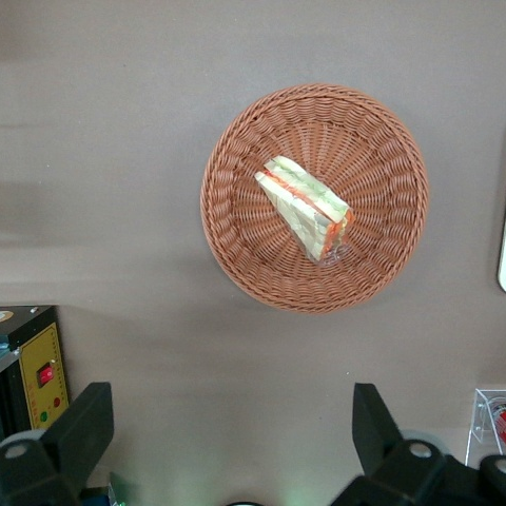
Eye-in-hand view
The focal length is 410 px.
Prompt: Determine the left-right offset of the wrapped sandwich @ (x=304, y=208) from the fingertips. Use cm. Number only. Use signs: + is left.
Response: -5.8

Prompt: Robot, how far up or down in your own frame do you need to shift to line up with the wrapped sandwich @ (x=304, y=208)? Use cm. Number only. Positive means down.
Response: -5.8

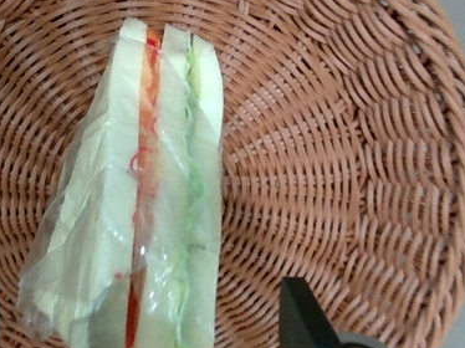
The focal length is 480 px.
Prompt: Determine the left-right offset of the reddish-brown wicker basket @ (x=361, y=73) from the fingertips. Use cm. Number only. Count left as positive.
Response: -10.1

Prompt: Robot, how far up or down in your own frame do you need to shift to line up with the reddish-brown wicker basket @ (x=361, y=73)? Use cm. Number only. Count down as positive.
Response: -6.7

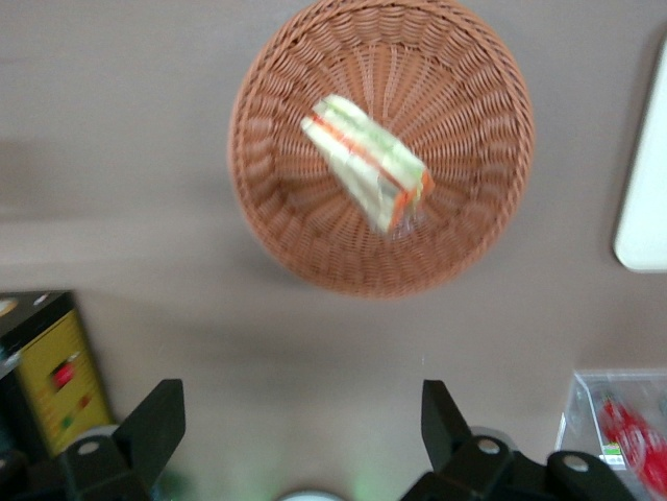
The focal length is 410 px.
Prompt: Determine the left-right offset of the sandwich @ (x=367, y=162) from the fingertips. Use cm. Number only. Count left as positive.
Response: -4.0

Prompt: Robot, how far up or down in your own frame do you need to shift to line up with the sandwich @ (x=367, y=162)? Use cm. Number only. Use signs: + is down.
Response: -10.0

